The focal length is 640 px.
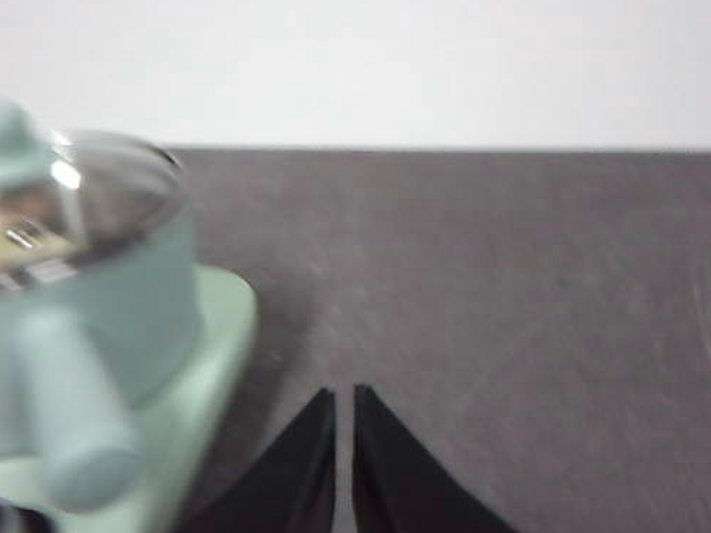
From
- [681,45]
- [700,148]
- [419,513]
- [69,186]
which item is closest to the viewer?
[419,513]

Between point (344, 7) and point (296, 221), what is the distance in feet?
0.826

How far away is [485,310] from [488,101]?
330 millimetres

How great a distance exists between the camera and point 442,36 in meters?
0.677

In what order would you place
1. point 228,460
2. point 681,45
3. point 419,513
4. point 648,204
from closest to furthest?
point 419,513
point 228,460
point 648,204
point 681,45

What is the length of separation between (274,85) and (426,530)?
698 mm

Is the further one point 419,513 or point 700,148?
point 700,148

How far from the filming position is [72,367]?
0.740 feet

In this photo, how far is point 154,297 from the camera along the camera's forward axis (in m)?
0.285

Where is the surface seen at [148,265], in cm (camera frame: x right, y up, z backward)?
(-8.9, 0.0, -27.7)

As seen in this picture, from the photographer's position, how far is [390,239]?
550mm

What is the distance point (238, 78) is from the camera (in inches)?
28.58

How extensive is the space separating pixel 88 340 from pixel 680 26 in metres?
0.640

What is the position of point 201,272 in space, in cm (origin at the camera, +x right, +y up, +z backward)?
(-9.6, -0.4, -40.0)

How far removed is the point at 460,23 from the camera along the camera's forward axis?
66.9 centimetres

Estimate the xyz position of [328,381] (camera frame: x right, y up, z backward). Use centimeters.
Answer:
(-1.6, -7.0, -39.4)

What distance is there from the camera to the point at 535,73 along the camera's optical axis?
0.685m

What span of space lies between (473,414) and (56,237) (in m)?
0.237

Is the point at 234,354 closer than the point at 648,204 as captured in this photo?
Yes

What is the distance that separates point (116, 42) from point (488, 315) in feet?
1.758

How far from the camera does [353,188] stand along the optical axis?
64.6 centimetres

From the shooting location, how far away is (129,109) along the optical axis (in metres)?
0.759
